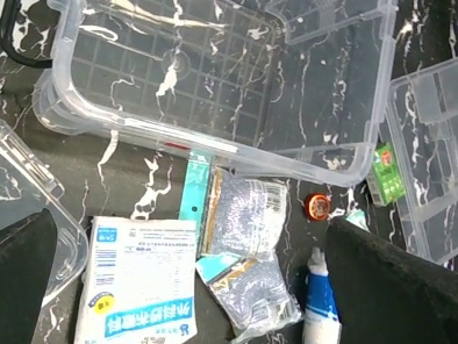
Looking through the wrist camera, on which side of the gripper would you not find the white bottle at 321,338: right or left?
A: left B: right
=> A: left
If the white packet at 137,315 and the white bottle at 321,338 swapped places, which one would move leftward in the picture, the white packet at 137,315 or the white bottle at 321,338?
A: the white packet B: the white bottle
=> B: the white bottle
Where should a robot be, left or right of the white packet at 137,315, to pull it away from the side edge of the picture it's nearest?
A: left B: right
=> B: right
